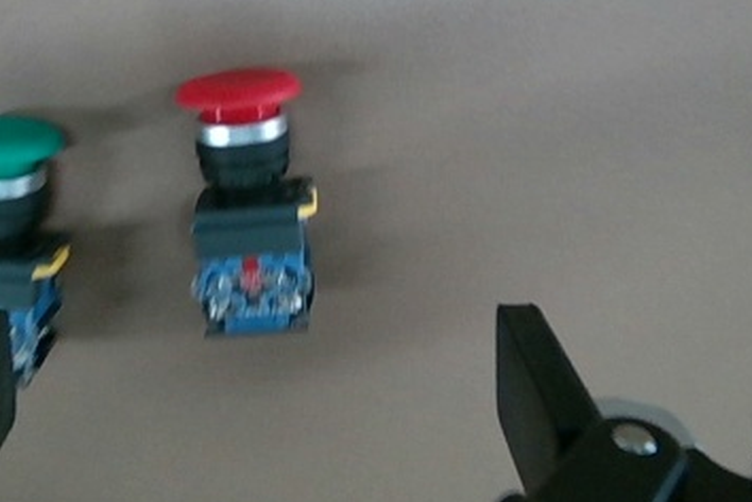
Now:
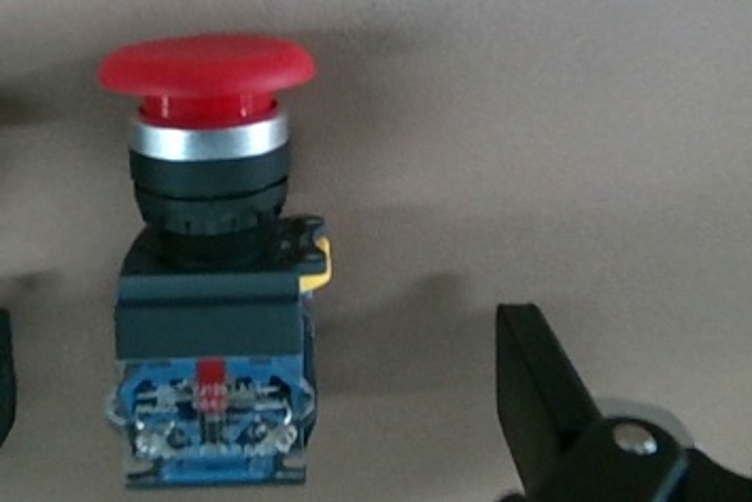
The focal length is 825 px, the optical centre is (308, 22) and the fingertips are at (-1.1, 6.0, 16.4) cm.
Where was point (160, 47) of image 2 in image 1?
[209, 79]
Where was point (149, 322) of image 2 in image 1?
[213, 238]
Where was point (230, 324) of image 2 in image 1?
[259, 237]
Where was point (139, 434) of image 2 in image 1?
[210, 305]
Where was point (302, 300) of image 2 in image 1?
[301, 223]
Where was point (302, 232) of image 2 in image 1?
[299, 184]
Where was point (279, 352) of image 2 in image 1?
[289, 251]
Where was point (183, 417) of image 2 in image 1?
[235, 293]
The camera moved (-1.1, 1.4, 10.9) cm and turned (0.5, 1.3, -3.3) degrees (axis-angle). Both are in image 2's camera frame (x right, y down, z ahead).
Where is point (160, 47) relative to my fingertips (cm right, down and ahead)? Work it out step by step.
In image 1: (209, 79)
Lens distortion: small
Without the rotation = (209, 79) rotated by (-0.5, -1.3, 3.3) degrees = (187, 80)
Parallax in y = 80 − 47 = 33 px
Pixels from centre = 80 − 22 = 58 px
Depth = (focal length × move down − pixels from centre × move ahead) ÷ parallax = (825 × 1.4 − 58 × 10.9) ÷ 33 = (1155 − 632.2) ÷ 33 = 522.8 ÷ 33 = 15.8 cm
Right of the camera = (x − centre x) × depth ÷ focal length = (160 − 308) × 15.8 ÷ 825 = -2.8 cm
Down from the camera = (y − centre y) × depth ÷ focal length = (47 − 22) × 15.8 ÷ 825 = 0.5 cm
From the fingertips = (right, down, depth) − fingertips = (-2.8, 0.5, 15.8) − (-1.1, 6.0, 16.4) = (-1.7, -5.5, -0.6) cm
Is that point where the fingertips would close? no
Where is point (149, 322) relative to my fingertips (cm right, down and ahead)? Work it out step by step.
In image 1: (213, 238)
Lens distortion: small
Without the rotation = (213, 238) rotated by (-0.5, -1.3, 3.3) degrees = (181, 240)
Parallax in y = 240 − 322 = -82 px
Pixels from centre = 240 − 22 = 218 px
Depth = (focal length × move down − pixels from centre × move ahead) ÷ parallax = (825 × 1.4 − 218 × 10.9) ÷ (-82) = (1155 − 2376.2) ÷ (-82) = -1221.2 ÷ (-82) = 14.9 cm
Right of the camera = (x − centre x) × depth ÷ focal length = (149 − 308) × 14.9 ÷ 825 = -2.9 cm
Down from the camera = (y − centre y) × depth ÷ focal length = (322 − 22) × 14.9 ÷ 825 = 5.4 cm
From the fingertips = (right, down, depth) − fingertips = (-2.9, 5.4, 14.9) − (-1.1, 6.0, 16.4) = (-1.8, -0.6, -1.5) cm
Is that point where the fingertips would close? yes
